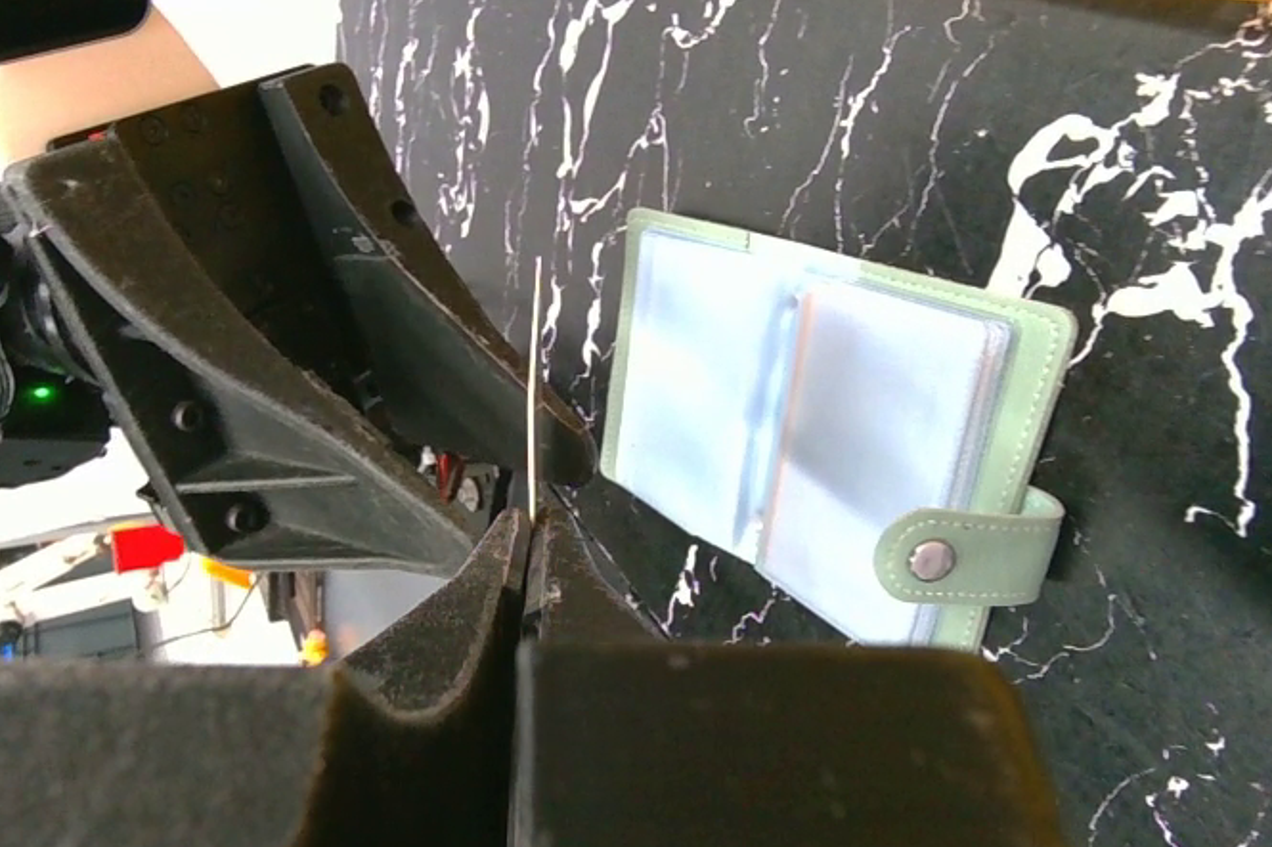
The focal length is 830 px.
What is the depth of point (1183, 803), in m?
0.169
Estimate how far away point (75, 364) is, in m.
0.236
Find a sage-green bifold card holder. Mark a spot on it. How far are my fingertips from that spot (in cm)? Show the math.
Where the fingertips would meet: at (531, 527), depth: about 14.9 cm
Sage-green bifold card holder: at (834, 390), depth: about 22.4 cm
Forward = object depth - fingertip depth = 22.4 - 14.9 = 7.5 cm
Right of the fingertips: about 7.8 cm
Down from the fingertips: about -2.8 cm
Straight-line distance = sqrt(forward^2 + right^2 + down^2) = sqrt(7.5^2 + 7.8^2 + (-2.8)^2) = 11.2 cm
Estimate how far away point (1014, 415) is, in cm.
18.6
